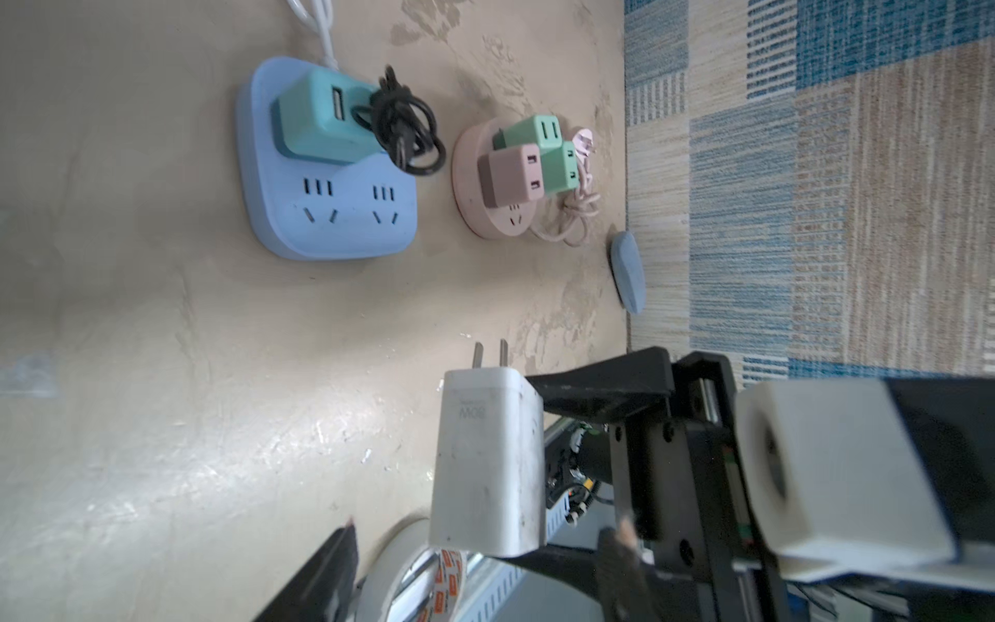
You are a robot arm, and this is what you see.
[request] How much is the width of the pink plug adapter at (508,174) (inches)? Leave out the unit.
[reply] 2.2
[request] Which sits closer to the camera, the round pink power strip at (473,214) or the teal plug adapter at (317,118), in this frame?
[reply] teal plug adapter
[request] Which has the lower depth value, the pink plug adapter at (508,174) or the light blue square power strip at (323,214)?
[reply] light blue square power strip
